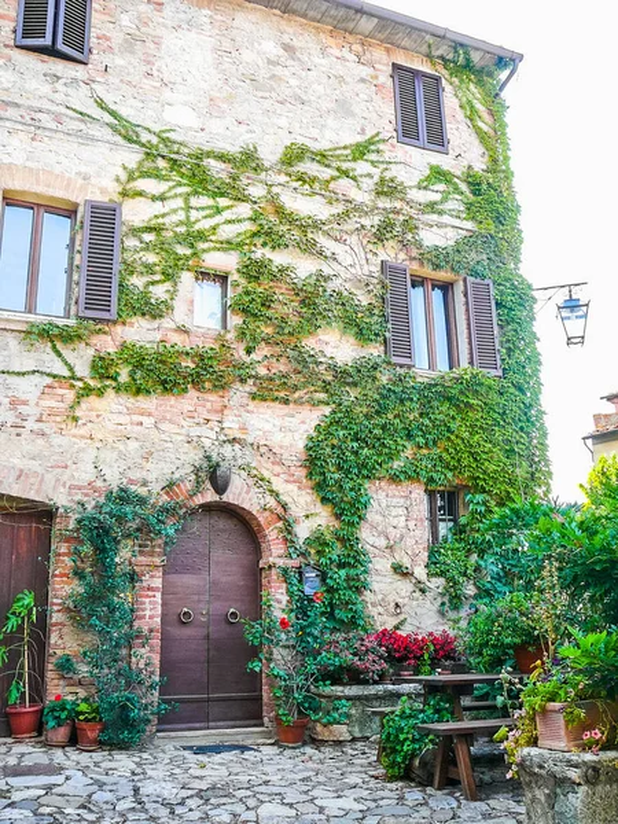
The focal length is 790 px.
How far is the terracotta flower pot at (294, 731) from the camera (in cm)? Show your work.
Opposite edges: (276, 730), (306, 730)
True span ≈ 30.0 cm
Apparent span = 306 − 276 = 30 px
Depth = focal length × true span ÷ apparent span = 790 × 30.0 ÷ 30 = 790.0 cm
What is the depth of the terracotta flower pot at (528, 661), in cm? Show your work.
Opposite edges: (525, 645), (525, 675)
True span ≈ 27.0 cm
Apparent span = 675 − 645 = 30 px
Depth = focal length × true span ÷ apparent span = 790 × 27.0 ÷ 30 = 711.0 cm
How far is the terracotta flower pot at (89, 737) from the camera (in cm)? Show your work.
Opposite edges: (88, 721), (88, 751)
True span ≈ 26.5 cm
Apparent span = 751 − 721 = 30 px
Depth = focal length × true span ÷ apparent span = 790 × 26.5 ÷ 30 = 697.8 cm
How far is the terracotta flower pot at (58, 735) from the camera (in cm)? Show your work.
Opposite edges: (43, 734), (71, 734)
True span ≈ 24.9 cm
Apparent span = 71 − 43 = 28 px
Depth = focal length × true span ÷ apparent span = 790 × 24.9 ÷ 28 = 702.5 cm
